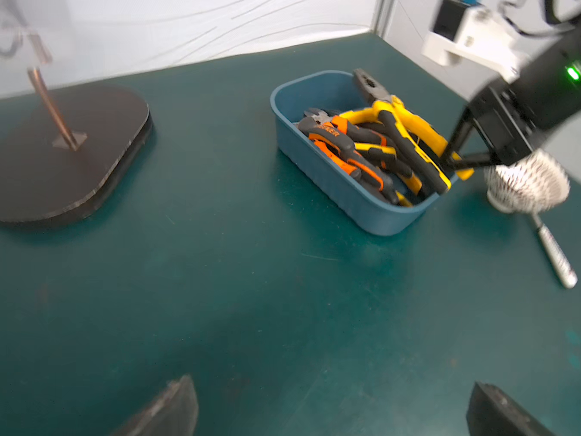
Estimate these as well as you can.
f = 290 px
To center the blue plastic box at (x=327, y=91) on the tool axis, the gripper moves 0.008 m to the left and 0.073 m up.
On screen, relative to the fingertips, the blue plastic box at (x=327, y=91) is higher.
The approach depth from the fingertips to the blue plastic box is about 0.421 m.
